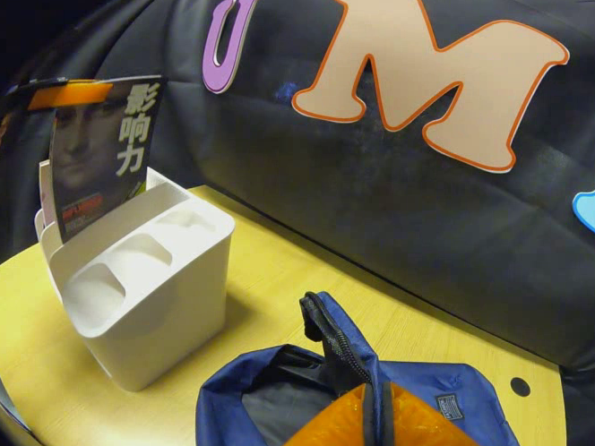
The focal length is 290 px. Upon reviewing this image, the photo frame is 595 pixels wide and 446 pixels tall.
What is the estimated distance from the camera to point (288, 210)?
60.5 centimetres

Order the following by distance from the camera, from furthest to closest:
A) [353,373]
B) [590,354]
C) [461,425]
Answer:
[590,354] > [461,425] > [353,373]

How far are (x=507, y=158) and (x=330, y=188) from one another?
305mm

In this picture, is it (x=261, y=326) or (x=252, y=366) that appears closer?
(x=252, y=366)

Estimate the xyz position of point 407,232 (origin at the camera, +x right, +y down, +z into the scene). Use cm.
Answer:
(18.8, 1.6, 47.1)

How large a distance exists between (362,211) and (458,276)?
0.22m

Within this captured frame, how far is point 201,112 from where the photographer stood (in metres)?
0.59

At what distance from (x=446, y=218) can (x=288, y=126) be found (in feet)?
1.08

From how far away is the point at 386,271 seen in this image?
0.54 metres

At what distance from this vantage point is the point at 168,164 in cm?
73.9

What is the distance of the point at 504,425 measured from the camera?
207 millimetres

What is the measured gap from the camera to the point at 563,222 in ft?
0.97

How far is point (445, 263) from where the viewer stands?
0.45m

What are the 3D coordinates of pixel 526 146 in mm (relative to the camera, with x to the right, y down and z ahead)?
(300, -140, 295)

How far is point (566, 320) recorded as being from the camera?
33.3 centimetres

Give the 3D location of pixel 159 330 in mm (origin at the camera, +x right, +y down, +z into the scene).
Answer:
(-170, 126, 286)

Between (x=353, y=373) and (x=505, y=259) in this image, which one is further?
(x=505, y=259)

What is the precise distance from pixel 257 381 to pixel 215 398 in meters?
0.07

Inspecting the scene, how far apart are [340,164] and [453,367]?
0.42m

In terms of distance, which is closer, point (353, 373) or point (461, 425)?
point (353, 373)

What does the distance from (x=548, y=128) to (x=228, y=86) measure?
553 mm

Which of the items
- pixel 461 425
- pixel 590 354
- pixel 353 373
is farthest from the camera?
pixel 590 354

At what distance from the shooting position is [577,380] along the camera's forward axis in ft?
1.06
